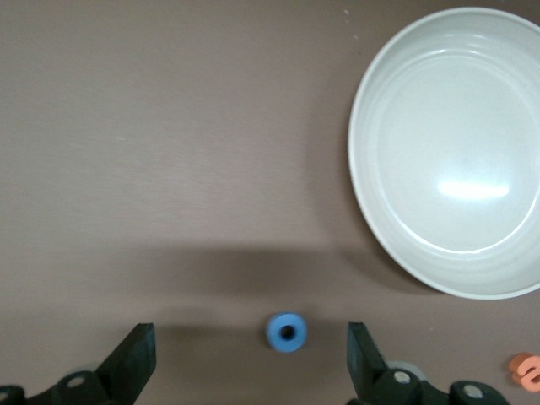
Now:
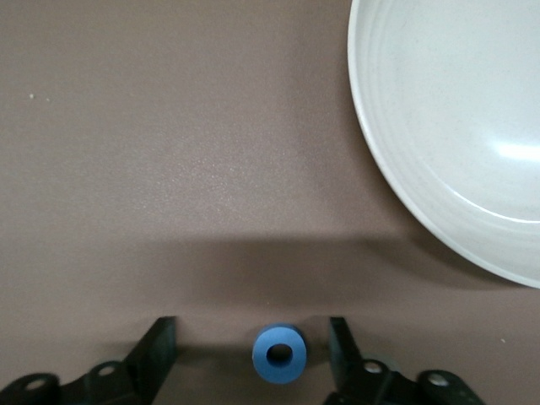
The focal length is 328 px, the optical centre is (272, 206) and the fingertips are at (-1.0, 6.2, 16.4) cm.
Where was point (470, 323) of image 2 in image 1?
[411, 316]
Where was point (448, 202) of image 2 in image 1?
[403, 235]
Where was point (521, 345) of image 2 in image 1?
[443, 332]
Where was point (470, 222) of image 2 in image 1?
[416, 249]
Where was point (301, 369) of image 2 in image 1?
[302, 341]
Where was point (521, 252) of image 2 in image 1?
[446, 271]
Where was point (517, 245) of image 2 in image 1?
[444, 266]
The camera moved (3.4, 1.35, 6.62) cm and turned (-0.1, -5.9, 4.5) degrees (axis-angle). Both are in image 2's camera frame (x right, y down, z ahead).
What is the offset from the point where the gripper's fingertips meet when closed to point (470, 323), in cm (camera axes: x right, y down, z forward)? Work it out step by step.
Match in image 1: (411, 316)
Lens distortion: small
Corrected for the turn = (411, 316) rotated by (0.1, 5.9, -4.5) degrees = (462, 308)
Parallax in y = 308 - 323 = -15 px
Pixels from centre = 308 - 206 = 102 px
Depth = (focal length × move down - pixels from centre × move ahead) / parallax = (328 × 1.35 - 102 × 6.62) / (-15) = (442.8 - 675.24) / (-15) = -232.44 / (-15) = 15.5 cm
Right of the camera ≈ 9.5 cm
Down from the camera ≈ 5.6 cm
From the fingertips = (right, down, depth) - fingertips = (9.5, 5.6, 15.5) - (-1.0, 6.2, 16.4) = (10.5, -0.6, -0.9) cm
Is that point where the fingertips would close? no
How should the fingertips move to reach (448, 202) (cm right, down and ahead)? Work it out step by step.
Match in image 1: (403, 235)
Lens distortion: small
Corrected for the turn = (403, 235) rotated by (0.1, 5.9, -4.5) degrees = (446, 224)
Parallax in y = 224 - 202 = 22 px
Pixels from centre = 224 - 206 = 18 px
Depth = (focal length × move down - pixels from centre × move ahead) / parallax = (328 × 1.35 - 18 × 6.62) / 22 = (442.8 - 119.16) / 22 = 323.64 / 22 = 14.7 cm
Right of the camera = (x - centre x) × depth / focal length = (448 - 272) × 14.7 / 328 = 7.9 cm
Down from the camera = (y - centre y) × depth / focal length = (202 - 206) × 14.7 / 328 = -0.2 cm
From the fingertips = (right, down, depth) - fingertips = (7.9, -0.2, 14.7) - (-1.0, 6.2, 16.4) = (8.9, -6.4, -1.7) cm
Is that point where the fingertips would close? no
